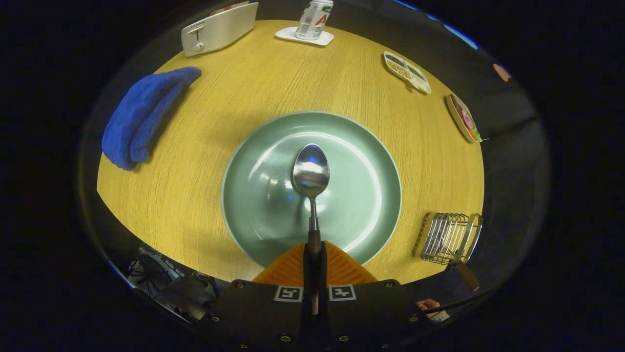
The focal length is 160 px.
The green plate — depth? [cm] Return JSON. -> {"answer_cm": 18.7}
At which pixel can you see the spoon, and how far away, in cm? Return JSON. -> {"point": [310, 170], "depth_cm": 16.6}
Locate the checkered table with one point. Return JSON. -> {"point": null}
